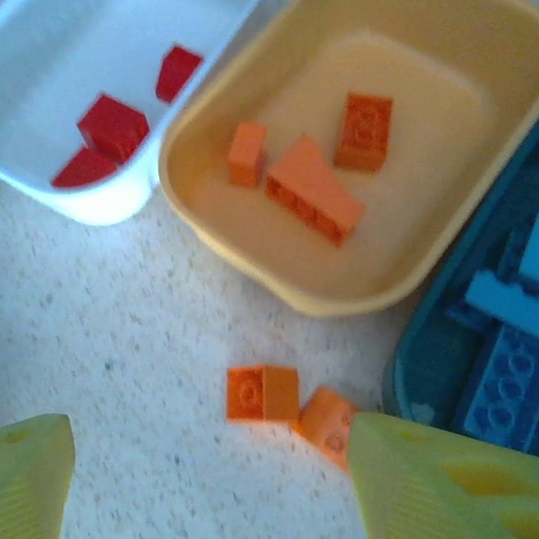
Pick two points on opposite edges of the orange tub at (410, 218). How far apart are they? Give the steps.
Real size ≈ 16.5 cm
Edges: (252, 40), (476, 203)
Apparent size = √((476 - 252)² + (203 - 40)²) = 277 px
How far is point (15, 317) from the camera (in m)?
0.306
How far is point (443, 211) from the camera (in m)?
0.282
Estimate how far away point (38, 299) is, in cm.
30.9
